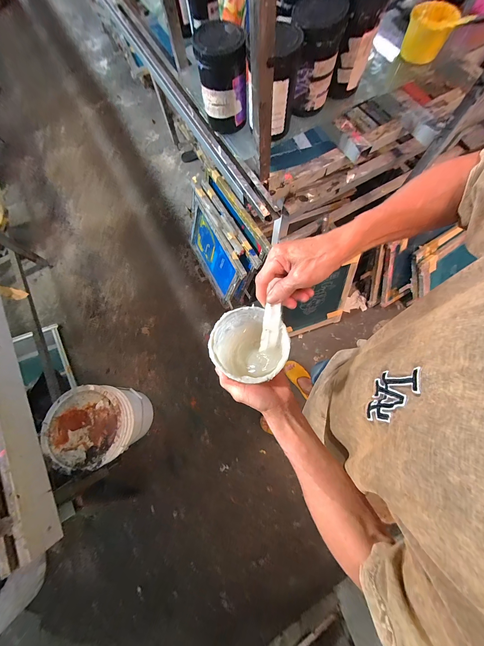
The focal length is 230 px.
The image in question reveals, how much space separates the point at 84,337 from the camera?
1256 mm

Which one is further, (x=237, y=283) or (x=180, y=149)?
(x=180, y=149)

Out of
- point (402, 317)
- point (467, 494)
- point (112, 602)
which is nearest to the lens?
point (467, 494)

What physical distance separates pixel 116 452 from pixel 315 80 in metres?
1.242

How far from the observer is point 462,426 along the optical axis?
164mm

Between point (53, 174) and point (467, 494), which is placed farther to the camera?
point (53, 174)

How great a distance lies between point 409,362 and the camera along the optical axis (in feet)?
0.798

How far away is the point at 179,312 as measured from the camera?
128.6 cm

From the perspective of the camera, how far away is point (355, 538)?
0.880 feet

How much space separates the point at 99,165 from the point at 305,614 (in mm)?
2604

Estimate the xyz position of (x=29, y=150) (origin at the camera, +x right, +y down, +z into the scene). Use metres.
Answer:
(-1.464, -1.188, 1.562)

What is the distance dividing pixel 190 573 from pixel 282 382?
3.805 ft

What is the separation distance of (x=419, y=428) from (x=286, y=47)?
0.617 metres

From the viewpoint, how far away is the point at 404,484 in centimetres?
19.7

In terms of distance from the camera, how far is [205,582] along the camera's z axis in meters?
0.945

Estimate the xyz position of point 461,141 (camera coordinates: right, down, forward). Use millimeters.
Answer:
(813, -672, 841)

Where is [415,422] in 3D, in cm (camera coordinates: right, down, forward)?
(15.5, 8.9, 20.3)

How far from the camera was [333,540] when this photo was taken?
27.8 cm

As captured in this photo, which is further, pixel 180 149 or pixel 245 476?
pixel 180 149

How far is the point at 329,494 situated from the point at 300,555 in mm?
1058

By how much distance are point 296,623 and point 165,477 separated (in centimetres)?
74.7

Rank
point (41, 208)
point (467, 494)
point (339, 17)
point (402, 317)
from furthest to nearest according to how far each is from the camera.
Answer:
1. point (41, 208)
2. point (339, 17)
3. point (402, 317)
4. point (467, 494)

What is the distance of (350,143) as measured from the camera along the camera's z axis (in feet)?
1.963
